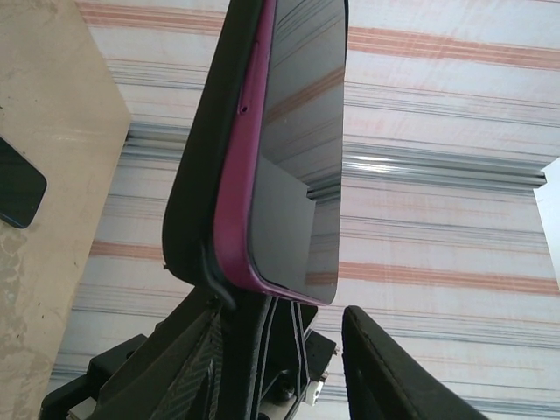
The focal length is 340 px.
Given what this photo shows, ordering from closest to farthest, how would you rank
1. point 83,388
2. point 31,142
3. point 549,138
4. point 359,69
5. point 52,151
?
1. point 83,388
2. point 31,142
3. point 52,151
4. point 359,69
5. point 549,138

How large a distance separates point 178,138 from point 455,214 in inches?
25.30

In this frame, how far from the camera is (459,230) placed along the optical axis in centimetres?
74.6

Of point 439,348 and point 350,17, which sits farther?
point 439,348

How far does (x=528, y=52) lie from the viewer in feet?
1.71

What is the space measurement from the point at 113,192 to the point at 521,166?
0.92m

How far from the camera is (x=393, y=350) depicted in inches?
2.98

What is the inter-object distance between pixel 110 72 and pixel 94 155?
0.519ft

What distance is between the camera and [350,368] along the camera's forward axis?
91 millimetres

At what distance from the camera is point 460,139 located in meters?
0.71

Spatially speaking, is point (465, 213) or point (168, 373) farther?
point (465, 213)

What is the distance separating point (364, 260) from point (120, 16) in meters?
0.61

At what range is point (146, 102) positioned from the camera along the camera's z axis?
683 millimetres

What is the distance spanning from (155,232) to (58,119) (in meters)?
0.29

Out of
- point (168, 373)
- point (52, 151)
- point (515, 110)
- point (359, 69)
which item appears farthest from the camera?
point (515, 110)

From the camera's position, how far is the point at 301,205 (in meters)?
0.10

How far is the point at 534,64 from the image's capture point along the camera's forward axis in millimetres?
537

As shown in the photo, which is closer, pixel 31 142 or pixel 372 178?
pixel 31 142

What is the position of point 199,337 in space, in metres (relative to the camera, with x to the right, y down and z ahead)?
(-0.018, 0.030, 0.079)

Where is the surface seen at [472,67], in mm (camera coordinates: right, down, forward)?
(320, -228, 550)

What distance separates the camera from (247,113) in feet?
0.23

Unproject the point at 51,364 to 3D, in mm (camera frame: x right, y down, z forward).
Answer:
(-346, 240, 518)
